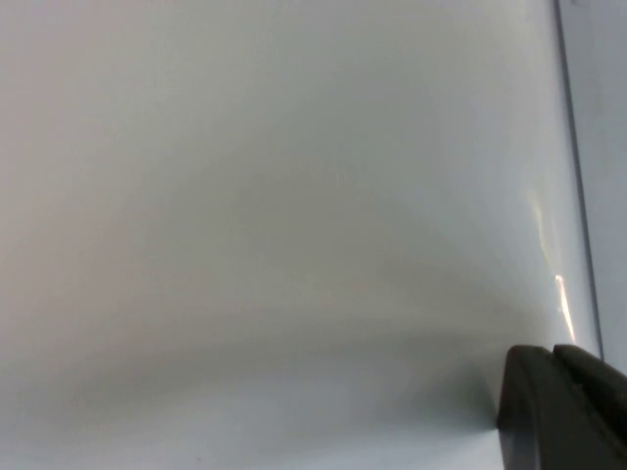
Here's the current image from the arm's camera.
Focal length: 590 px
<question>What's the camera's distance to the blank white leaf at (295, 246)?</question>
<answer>10.8 centimetres.</answer>
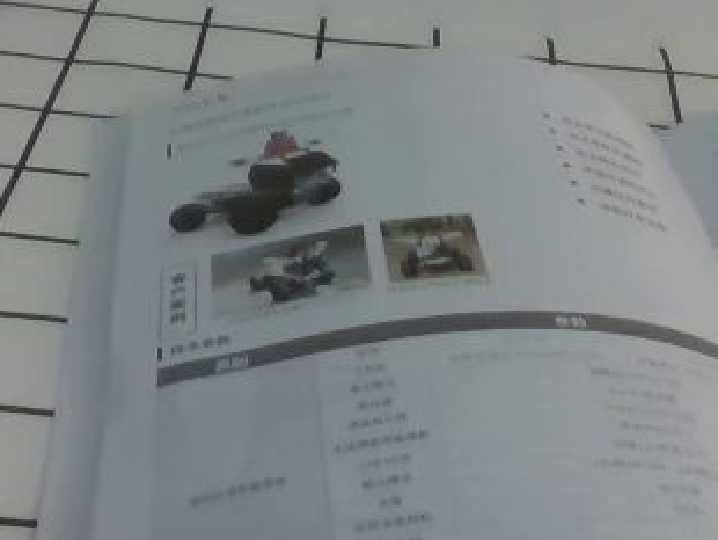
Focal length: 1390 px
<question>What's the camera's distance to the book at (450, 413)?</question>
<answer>35.5 centimetres.</answer>
